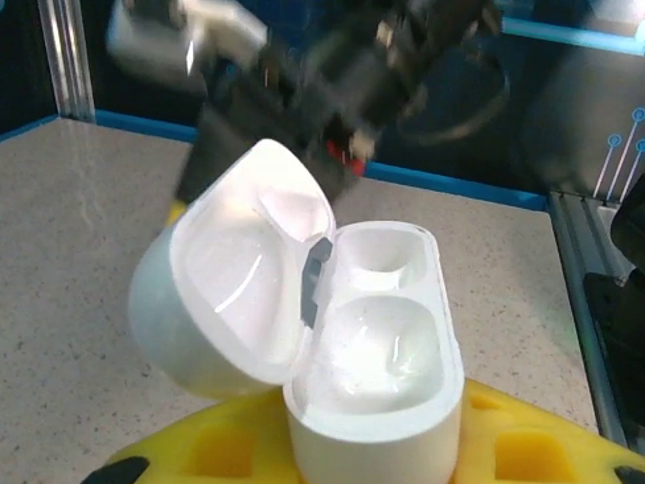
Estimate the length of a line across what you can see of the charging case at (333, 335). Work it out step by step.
Physical size: about 4.1 cm
Opposite edges: (190, 207), (456, 446)
Size in pixels = sqrt((456 - 190)^2 + (446 - 207)^2) = 358 px
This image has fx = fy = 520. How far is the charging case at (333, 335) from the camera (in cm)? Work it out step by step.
Distance = focal length * physical size / size in pixels = 520 * 4.1 / 358 = 6.0 cm
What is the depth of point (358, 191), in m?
0.647
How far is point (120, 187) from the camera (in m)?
0.585
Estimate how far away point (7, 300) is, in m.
0.405
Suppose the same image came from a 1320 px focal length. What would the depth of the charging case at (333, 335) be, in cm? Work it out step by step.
Distance = focal length * physical size / size in pixels = 1320 * 4.1 / 358 = 15.1 cm
